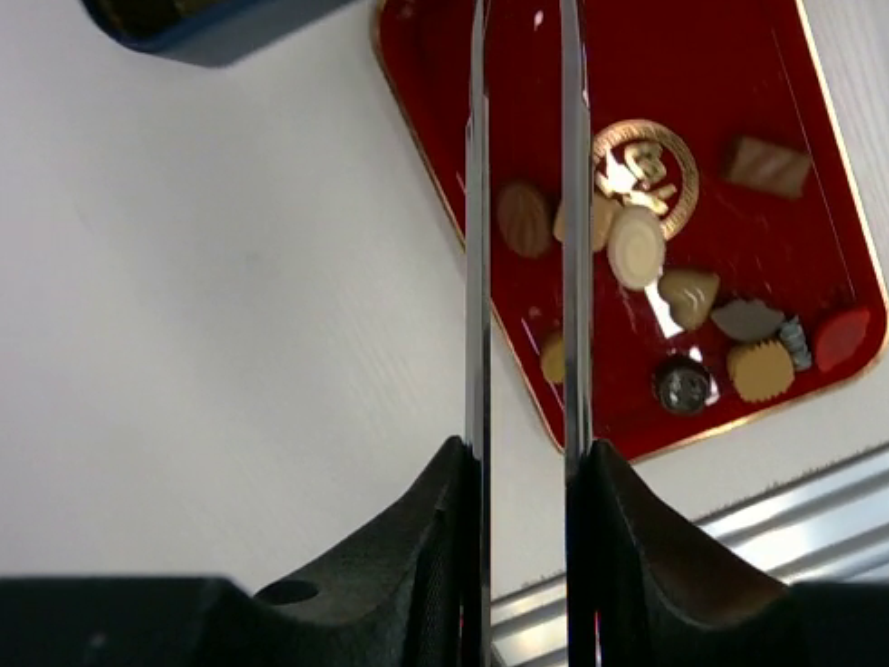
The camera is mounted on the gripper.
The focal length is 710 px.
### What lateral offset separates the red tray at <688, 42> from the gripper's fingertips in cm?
right 6.7 cm

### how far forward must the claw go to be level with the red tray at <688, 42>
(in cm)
roughly 22.0 cm

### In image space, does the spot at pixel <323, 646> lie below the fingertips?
yes

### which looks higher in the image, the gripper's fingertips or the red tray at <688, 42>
the red tray at <688, 42>

